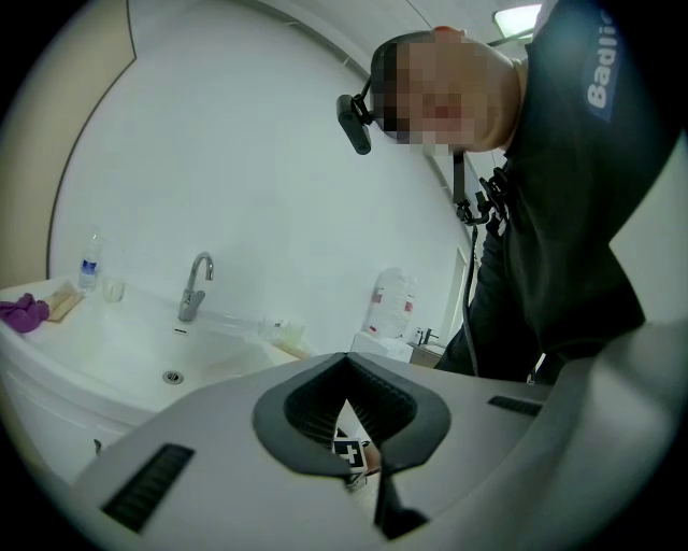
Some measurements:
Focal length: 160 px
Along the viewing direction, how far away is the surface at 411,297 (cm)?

124.6

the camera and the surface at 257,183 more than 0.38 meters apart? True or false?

true

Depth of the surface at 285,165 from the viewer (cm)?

65.6

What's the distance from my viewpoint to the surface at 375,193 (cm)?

105.6

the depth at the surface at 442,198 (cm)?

176.7

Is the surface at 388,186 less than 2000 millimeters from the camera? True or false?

true

